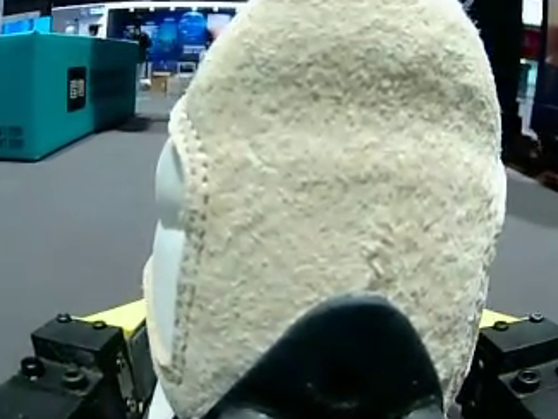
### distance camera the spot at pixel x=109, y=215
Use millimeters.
The depth is 240 mm.

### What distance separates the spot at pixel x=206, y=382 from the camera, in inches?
It's roughly 2.3 in from the lens.

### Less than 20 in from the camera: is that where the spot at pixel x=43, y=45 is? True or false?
true

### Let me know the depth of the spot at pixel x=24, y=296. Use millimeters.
Estimated at 145 mm.

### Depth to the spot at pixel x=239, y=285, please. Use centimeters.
5.5 cm.

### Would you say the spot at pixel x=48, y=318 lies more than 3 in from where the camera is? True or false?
true

